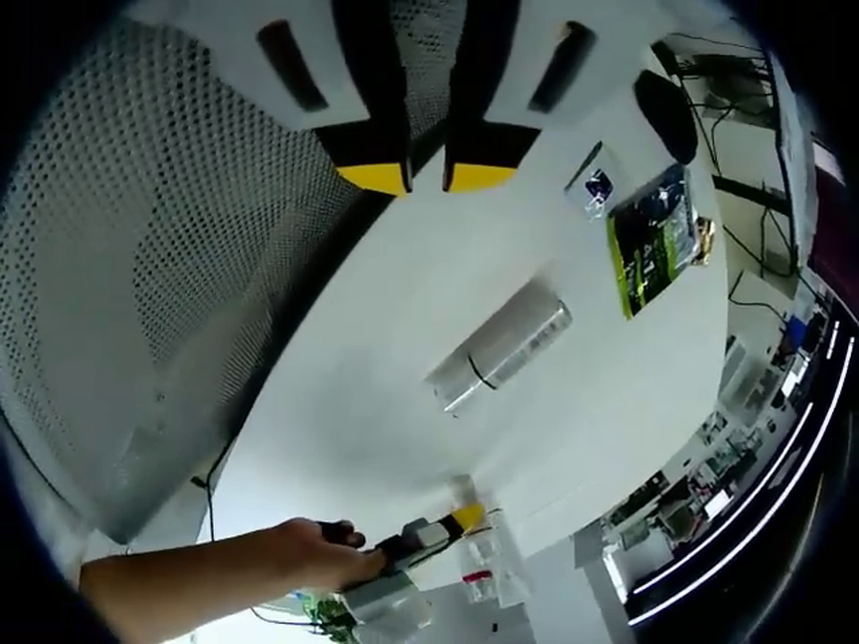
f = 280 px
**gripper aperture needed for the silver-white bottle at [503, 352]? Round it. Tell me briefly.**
5 cm, roughly.

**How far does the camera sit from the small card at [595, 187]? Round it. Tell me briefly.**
Looks like 17 cm.

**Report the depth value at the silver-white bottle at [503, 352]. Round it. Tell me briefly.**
About 20 cm.

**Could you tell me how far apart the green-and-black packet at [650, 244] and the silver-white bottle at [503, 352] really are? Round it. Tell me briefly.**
18 cm or so.

